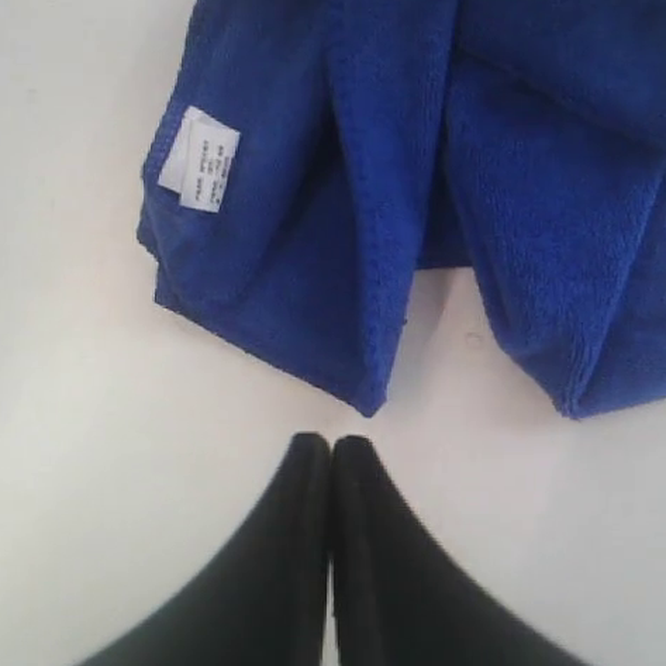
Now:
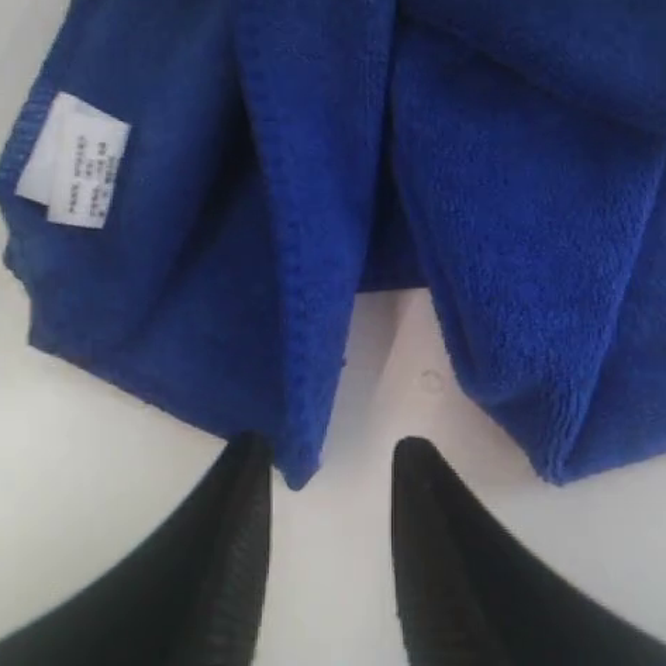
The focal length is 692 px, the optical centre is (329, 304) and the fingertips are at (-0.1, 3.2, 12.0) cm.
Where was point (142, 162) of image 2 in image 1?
[249, 161]
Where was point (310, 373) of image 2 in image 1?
[380, 326]
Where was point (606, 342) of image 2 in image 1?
[613, 307]
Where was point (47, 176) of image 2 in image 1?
[180, 171]
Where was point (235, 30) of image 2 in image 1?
[328, 60]
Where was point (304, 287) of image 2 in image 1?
[378, 260]
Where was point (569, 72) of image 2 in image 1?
[587, 97]
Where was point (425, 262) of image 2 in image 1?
[471, 245]
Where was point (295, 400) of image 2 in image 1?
[369, 345]
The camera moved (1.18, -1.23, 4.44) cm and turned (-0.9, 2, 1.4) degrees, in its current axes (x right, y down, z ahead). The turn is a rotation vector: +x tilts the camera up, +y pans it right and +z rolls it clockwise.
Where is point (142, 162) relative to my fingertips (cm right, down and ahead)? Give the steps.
Same point in image 1: (249, 161)
Lens distortion: small
With the camera's turn undone = (249, 161) rotated by (0.9, -2, -1.4) degrees = (220, 151)
Disparity in x = 220 − 142 = 78 px
Pixels from centre = 220 − 329 = -109 px
Depth = (focal length × move right − pixels from centre × move ahead) ÷ disparity = (692 × 1.18 − (-109) × 4.44) ÷ 78 = (816.56 − (-483.96)) ÷ 78 = 1300.52 ÷ 78 = 16.7 cm
Right of the camera = (x − centre x) × depth ÷ focal length = (142 − 329) × 16.7 ÷ 692 = -4.5 cm
Down from the camera = (y − centre y) × depth ÷ focal length = (162 − 304) × 16.7 ÷ 692 = -3.4 cm
From the fingertips = (right, down, depth) − fingertips = (-4.5, -3.4, 16.7) − (-0.1, 3.2, 12.0) = (-4.4, -6.6, 4.7) cm
Is that point where the fingertips would close? no
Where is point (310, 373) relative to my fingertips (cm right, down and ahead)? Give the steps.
Same point in image 1: (380, 326)
Lens distortion: small
With the camera's turn undone = (380, 326) rotated by (0.9, -2, -1.4) degrees = (356, 314)
Disparity in y = 314 − 373 = -59 px
Pixels from centre = 314 − 304 = 10 px
Depth = (focal length × move down − pixels from centre × move ahead) ÷ disparity = (692 × (-1.23) − 10 × 4.44) ÷ (-59) = (-851.16 − 44.4) ÷ (-59) = -895.56 ÷ (-59) = 15.2 cm
Right of the camera = (x − centre x) × depth ÷ focal length = (310 − 329) × 15.2 ÷ 692 = -0.4 cm
Down from the camera = (y − centre y) × depth ÷ focal length = (373 − 304) × 15.2 ÷ 692 = 1.5 cm
From the fingertips = (right, down, depth) − fingertips = (-0.4, 1.5, 15.2) − (-0.1, 3.2, 12.0) = (-0.3, -1.7, 3.2) cm
Is that point where the fingertips would close? no
